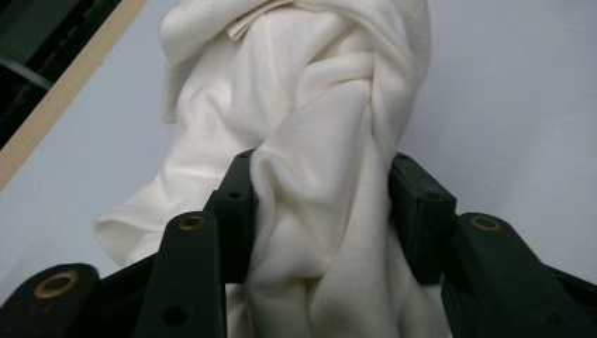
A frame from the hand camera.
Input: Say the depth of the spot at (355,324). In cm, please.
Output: 6.7cm, roughly.
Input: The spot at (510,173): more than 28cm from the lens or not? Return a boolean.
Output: false
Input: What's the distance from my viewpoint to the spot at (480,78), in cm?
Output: Close to 16.7cm.
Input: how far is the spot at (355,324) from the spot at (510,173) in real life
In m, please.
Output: I get 0.122m.
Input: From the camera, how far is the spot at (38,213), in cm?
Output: That's 25.0cm.
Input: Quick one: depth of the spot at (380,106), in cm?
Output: Somewhere near 8.1cm.
